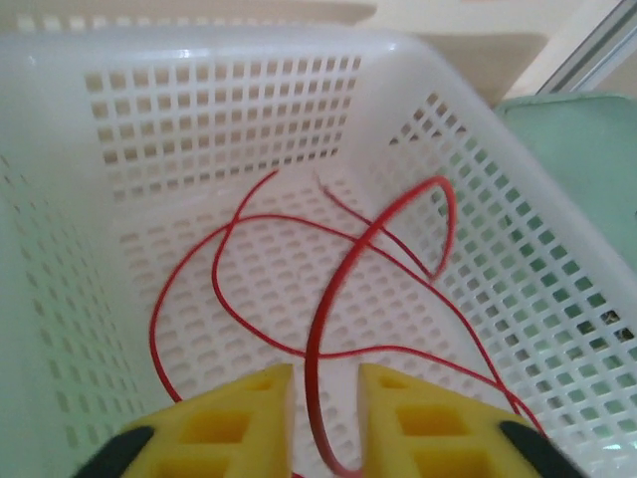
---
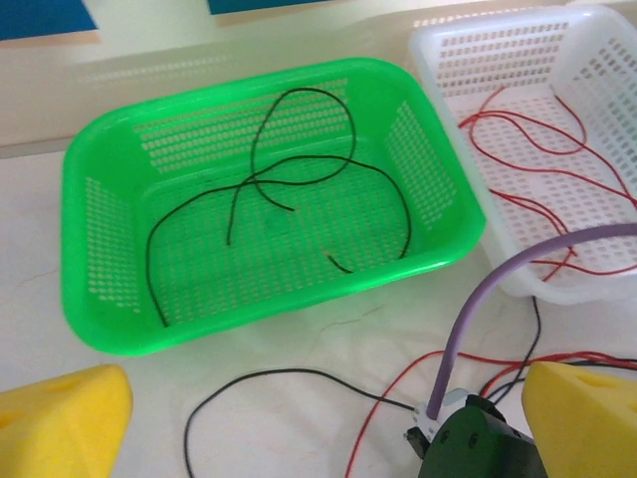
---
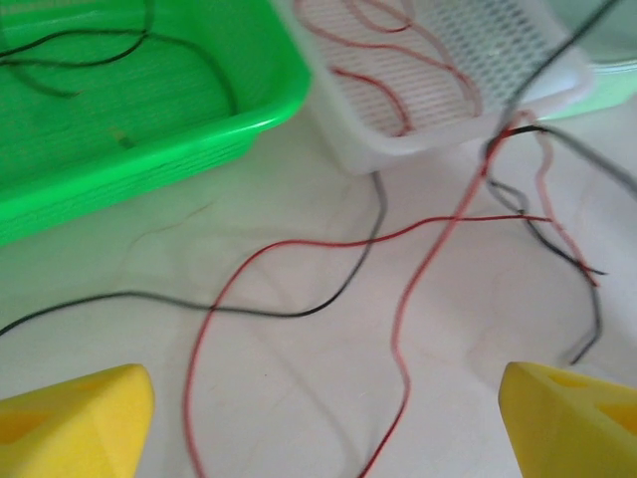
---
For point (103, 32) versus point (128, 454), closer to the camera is point (128, 454).
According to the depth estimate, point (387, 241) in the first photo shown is 11.5 in from the camera.
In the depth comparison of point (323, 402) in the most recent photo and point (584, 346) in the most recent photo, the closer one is point (323, 402) in the most recent photo.
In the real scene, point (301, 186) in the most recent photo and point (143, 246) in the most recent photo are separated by 5.7 in, point to point.
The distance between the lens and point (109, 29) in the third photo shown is 14.6 in.
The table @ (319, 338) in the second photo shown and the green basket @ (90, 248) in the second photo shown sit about 9.1 in from each other.
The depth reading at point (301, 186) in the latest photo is 14.2 in.
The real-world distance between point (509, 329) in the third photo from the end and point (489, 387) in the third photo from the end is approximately 1.6 in.
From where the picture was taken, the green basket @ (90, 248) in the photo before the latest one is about 13.8 in away.
